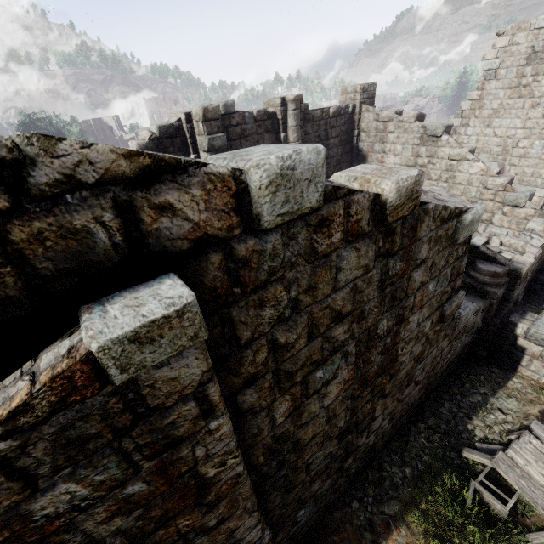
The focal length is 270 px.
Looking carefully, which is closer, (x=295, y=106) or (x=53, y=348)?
(x=53, y=348)

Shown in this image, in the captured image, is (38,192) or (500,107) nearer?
(38,192)

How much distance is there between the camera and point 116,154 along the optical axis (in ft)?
3.99

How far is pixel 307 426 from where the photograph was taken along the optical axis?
3.54m

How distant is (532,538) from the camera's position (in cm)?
503

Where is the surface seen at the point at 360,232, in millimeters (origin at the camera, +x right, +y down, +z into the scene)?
(848, -377, 2596)

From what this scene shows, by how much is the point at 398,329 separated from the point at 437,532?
4.59m

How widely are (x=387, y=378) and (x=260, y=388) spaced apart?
316 cm

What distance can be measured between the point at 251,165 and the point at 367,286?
6.80 feet

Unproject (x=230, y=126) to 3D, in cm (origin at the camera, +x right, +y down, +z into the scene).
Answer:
(-164, -581, 1084)

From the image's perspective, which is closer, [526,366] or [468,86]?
[526,366]

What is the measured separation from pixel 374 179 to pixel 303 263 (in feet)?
3.88

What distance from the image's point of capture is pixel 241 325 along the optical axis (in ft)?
6.91

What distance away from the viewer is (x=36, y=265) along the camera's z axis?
3.92 ft

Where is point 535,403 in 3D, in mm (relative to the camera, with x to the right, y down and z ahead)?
(7035, 3512, 7273)

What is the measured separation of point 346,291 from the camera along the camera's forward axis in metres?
2.85

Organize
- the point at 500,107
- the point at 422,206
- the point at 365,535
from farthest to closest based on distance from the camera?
the point at 500,107, the point at 365,535, the point at 422,206

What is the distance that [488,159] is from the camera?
14648 millimetres

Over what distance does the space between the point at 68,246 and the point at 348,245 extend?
2105 millimetres

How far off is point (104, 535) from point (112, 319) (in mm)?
1360

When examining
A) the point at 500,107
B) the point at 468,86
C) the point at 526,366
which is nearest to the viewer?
the point at 526,366

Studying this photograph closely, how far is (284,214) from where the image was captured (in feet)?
6.11

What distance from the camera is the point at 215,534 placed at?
7.55ft
